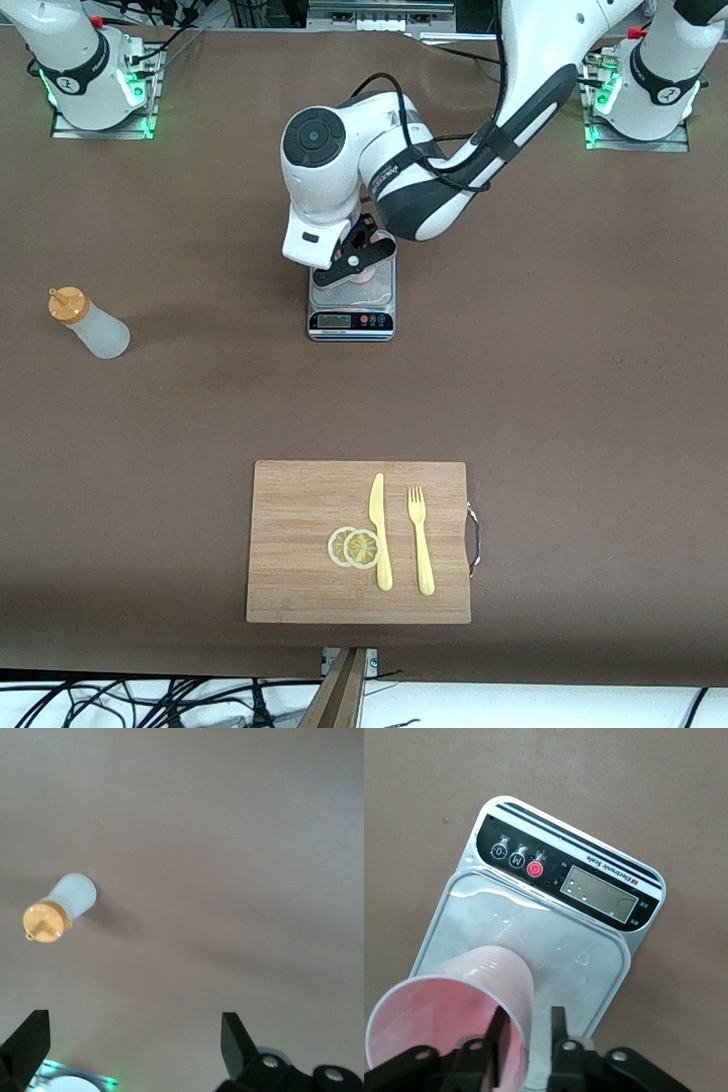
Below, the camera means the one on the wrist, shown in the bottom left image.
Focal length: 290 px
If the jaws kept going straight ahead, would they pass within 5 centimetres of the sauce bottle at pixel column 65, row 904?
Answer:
no
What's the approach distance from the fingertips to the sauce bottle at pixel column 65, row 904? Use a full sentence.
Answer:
To be level with the sauce bottle at pixel column 65, row 904, the gripper must still advance 0.245 metres.
